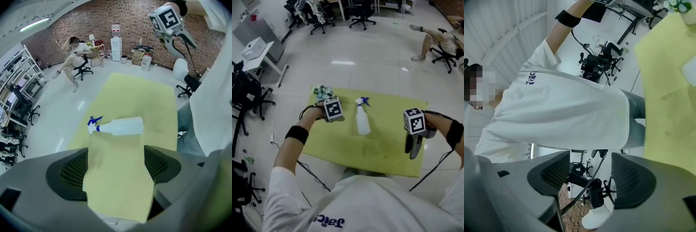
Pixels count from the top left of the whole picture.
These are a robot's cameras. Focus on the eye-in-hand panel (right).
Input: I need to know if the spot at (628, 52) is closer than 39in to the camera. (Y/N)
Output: N
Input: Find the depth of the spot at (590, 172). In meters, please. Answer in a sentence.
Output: The distance from the camera to the spot at (590, 172) is 2.308m.
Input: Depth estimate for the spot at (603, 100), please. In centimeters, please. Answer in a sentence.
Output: The depth of the spot at (603, 100) is 29.3cm.
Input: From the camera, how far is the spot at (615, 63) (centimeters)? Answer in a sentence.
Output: Measured from the camera, the spot at (615, 63) is 188.1cm away.
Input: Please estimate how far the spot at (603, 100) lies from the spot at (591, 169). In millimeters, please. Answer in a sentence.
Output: The spot at (603, 100) and the spot at (591, 169) sit about 2819mm from each other.
